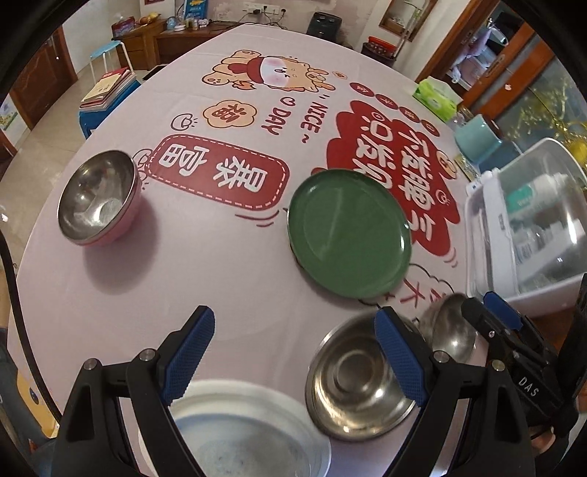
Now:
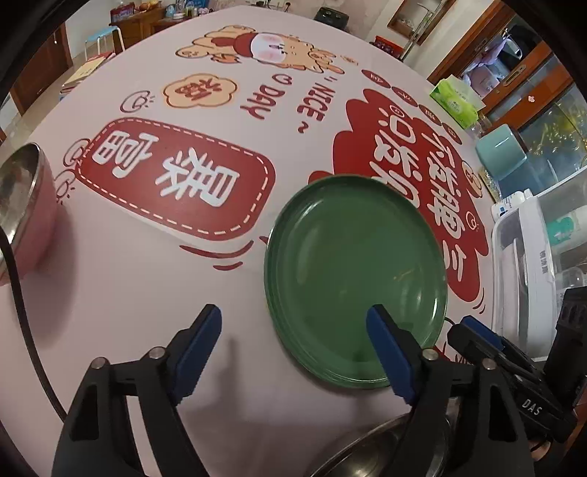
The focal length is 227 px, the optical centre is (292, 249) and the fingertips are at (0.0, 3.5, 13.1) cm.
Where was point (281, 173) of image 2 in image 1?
[293, 169]
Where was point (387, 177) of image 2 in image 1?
[366, 168]
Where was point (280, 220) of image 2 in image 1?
[295, 196]
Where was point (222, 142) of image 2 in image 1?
[253, 152]
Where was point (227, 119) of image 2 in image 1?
[254, 136]
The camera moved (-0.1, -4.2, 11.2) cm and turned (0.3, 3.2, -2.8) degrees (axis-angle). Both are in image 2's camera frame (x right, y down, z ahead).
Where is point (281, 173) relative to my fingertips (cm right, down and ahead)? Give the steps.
Same point in image 1: (293, 169)
Lens distortion: small
With the camera's turn undone = (293, 169) rotated by (-0.3, -3.2, 2.8) degrees = (284, 170)
Disparity in x = 284 - 281 = 3 px, too small to triangulate
Depth by eye: about 19.1 cm
Right of the camera: about -0.9 cm
Down from the camera: about -6.7 cm
From the fingertips = (right, down, depth) - fingertips = (-0.9, -6.7, 19.1) - (0.0, 3.5, 13.1) = (-0.9, -10.2, 6.0) cm
Between the fingers? no
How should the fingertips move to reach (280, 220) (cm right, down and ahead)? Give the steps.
Same point in image 1: (295, 196)
Lens distortion: small
With the camera's turn undone = (295, 196) rotated by (-0.3, -3.2, 2.8) degrees = (285, 197)
Disparity in y = 197 - 220 = -23 px
Pixels from centre = 197 - 249 = -52 px
Depth = (focal length * move down - pixels from centre * move ahead) / disparity = (227 * (-4.2) - (-52) * 11.2) / (-23) = (-953.4 - (-582.4)) / (-23) = -371 / (-23) = 16.1 cm
Right of the camera = (x - centre x) * depth / focal length = (280 - 292) * 16.1 / 227 = -0.9 cm
Down from the camera = (y - centre y) * depth / focal length = (220 - 249) * 16.1 / 227 = -2.1 cm
From the fingertips = (right, down, depth) - fingertips = (-0.9, -2.1, 16.1) - (0.0, 3.5, 13.1) = (-0.9, -5.6, 3.0) cm
Between the fingers? no
